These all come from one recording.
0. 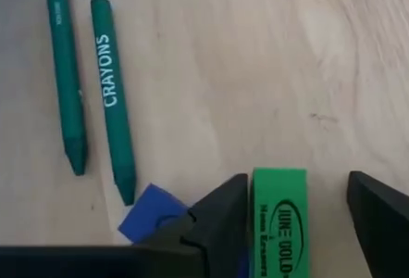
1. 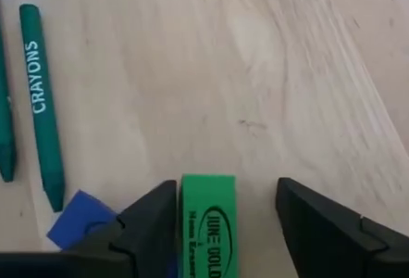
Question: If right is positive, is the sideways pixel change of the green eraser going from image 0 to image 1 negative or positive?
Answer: Negative

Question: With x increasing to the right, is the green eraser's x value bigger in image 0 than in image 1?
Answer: Yes

